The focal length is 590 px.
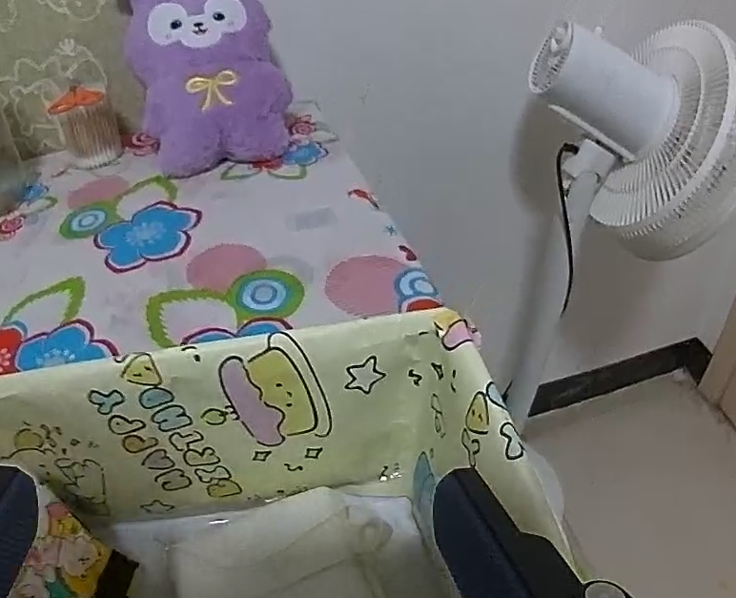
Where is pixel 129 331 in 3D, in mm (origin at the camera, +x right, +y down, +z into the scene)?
(-145, 20, 336)

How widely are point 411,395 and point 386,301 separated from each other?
6.00 inches

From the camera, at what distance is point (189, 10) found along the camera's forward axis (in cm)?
47.6

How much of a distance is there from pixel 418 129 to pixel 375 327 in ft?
1.876

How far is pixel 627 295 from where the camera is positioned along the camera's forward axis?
1.079 m

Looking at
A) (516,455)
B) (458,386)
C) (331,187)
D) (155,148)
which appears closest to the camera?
(516,455)

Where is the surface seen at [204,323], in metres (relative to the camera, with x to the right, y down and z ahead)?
(-0.097, 0.015, 0.341)

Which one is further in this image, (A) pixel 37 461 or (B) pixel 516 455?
(A) pixel 37 461

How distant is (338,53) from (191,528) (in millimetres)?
555

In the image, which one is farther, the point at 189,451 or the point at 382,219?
the point at 382,219

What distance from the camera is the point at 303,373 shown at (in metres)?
0.189

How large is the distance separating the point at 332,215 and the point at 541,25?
454 millimetres

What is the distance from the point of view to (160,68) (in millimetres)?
472

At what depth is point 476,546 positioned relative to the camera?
9.6cm

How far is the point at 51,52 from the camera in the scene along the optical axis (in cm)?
51.8

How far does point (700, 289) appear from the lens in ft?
3.725

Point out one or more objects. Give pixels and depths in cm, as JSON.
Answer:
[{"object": "small cartoon-print tissue pack", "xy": [58, 563], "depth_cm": 16.2}, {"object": "purple plush toy", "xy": [208, 64], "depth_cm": 47.1}, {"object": "white pedestal fan", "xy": [659, 134], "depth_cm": 56.8}]

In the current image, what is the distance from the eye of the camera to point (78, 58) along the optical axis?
0.534 metres
